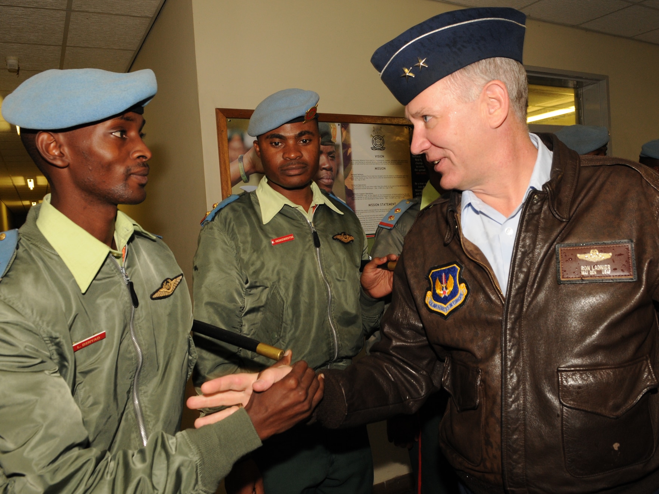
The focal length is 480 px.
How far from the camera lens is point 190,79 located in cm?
282

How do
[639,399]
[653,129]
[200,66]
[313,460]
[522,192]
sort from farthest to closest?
[653,129] > [200,66] > [313,460] > [522,192] > [639,399]

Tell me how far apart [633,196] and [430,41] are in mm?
645

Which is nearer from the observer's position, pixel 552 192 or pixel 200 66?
pixel 552 192

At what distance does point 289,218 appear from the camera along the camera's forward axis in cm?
204

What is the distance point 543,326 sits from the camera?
1.09 m

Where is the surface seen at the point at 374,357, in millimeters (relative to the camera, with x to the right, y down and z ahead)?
(142, 349, 1499)

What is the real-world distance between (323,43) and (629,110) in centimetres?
342

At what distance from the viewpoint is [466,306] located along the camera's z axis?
3.95 feet

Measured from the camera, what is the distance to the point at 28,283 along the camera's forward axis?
1.09 meters

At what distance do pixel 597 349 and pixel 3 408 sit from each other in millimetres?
1267

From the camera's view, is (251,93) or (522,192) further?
(251,93)

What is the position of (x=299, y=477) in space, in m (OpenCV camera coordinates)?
(-0.12, 0.89, 1.84)

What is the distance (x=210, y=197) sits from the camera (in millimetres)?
2721

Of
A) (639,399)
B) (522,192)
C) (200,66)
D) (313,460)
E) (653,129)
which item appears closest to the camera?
(639,399)

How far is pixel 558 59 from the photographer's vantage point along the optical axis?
164 inches

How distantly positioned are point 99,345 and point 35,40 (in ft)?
12.0

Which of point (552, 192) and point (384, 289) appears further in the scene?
point (384, 289)

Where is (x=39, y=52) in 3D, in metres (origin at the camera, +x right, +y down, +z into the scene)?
(-2.44, -1.64, 4.09)

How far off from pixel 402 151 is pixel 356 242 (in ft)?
4.61

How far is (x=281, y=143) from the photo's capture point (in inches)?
80.5

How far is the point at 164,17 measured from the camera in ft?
10.6

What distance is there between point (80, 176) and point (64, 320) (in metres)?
0.40
